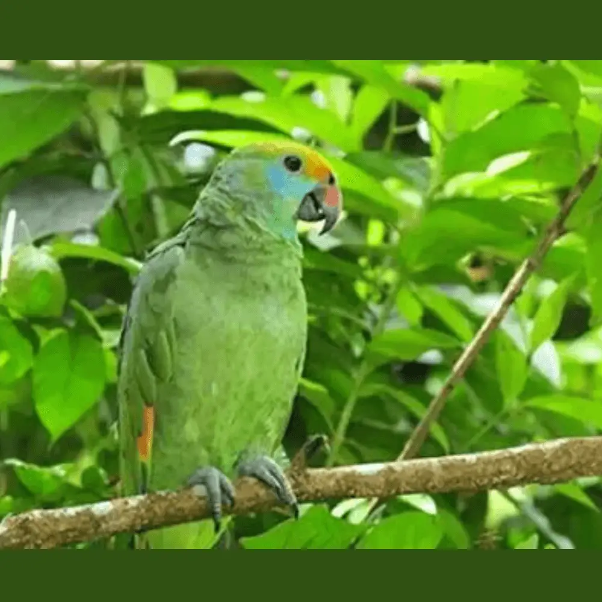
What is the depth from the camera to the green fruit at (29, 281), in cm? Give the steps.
Edges: (32, 245), (32, 317)
True size across the view ≈ 4.8 cm
Apparent size = 317 - 245 = 72 px
Focal length ≈ 12610 px
Distance = focal length × true size / apparent size = 12610 × 4.8 / 72 = 840.7 cm
